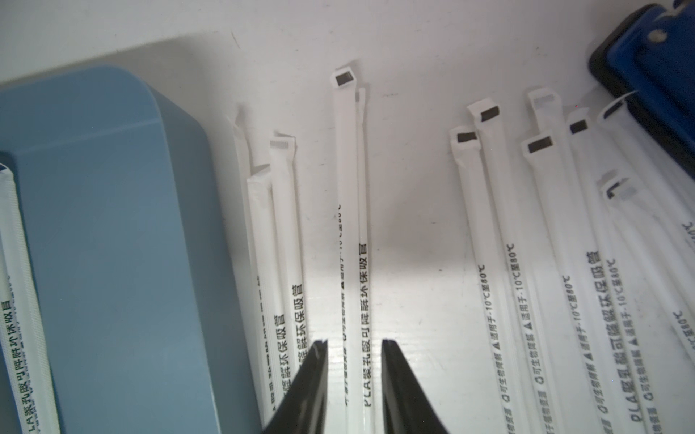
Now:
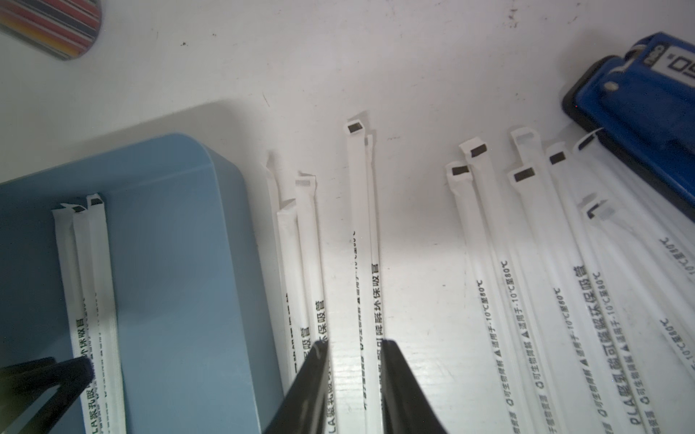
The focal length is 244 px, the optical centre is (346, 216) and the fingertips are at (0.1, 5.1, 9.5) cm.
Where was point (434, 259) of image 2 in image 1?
[431, 240]
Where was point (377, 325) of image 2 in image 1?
[362, 314]
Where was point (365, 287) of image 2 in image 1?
[350, 270]
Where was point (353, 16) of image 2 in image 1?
out of view
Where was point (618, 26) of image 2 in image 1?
out of view
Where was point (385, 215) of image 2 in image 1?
[377, 187]
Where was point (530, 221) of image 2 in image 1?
[542, 199]
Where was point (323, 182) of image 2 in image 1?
[304, 146]
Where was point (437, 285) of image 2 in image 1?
[433, 270]
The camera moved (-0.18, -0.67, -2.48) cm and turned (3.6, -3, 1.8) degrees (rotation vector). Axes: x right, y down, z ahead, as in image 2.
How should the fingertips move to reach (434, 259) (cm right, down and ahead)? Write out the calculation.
Match in image 1: (431, 240)
Lens distortion: small
Corrected for the turn = (431, 240) rotated by (-3.6, 3, -1.8) degrees = (447, 253)
Disparity in x = 447 - 434 = 13 px
Pixels from centre = 447 - 346 = 101 px
Depth = (focal length * move right - pixels from centre * move ahead) / disparity = (244 * (-0.18) - 101 * (-2.48)) / 13 = (-43.92 - (-250.48)) / 13 = 206.56 / 13 = 15.9 cm
Right of the camera: about 5.7 cm
Down from the camera: about 2.6 cm
From the fingertips = (right, down, depth) - fingertips = (5.7, 2.6, 15.9) - (0.1, 5.1, 9.5) = (5.6, -2.5, 6.4) cm
Would the fingertips close on that exact spot? no
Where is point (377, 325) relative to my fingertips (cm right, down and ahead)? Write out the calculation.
Match in image 1: (362, 314)
Lens distortion: small
Corrected for the turn = (362, 314) rotated by (-3.6, 3, -1.8) degrees = (379, 332)
Disparity in y = 332 - 325 = 7 px, too small to triangulate
Depth: about 16.2 cm
Right of the camera: about 2.0 cm
Down from the camera: about 6.8 cm
From the fingertips = (right, down, depth) - fingertips = (2.0, 6.8, 16.2) - (0.1, 5.1, 9.5) = (1.9, 1.7, 6.7) cm
Would the fingertips close on that exact spot? no
